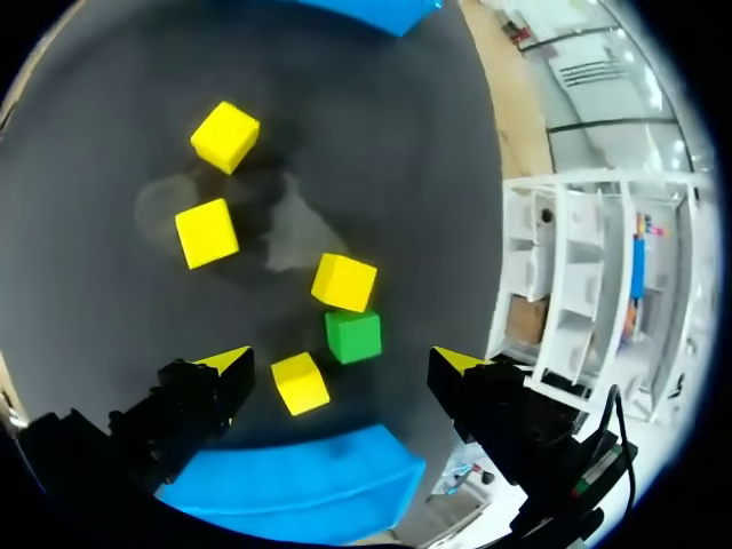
Measured in 3D, the distance from the grasp among crowding yellow cubes near (208, 232) to the green cube near (351, 337) is 10 centimeters.
Straight-line distance, the point at (549, 201) to the point at (345, 448): 136 centimeters.
The distance between the lens and the grasp among crowding yellow cubes near (208, 232) is 11 centimeters.
Depth comparison of the green cube near (351, 337) and the point at (486, 177): the farther is the point at (486, 177).
Of the point at (549, 201) and the point at (420, 461), the one farther from the camera is the point at (549, 201).
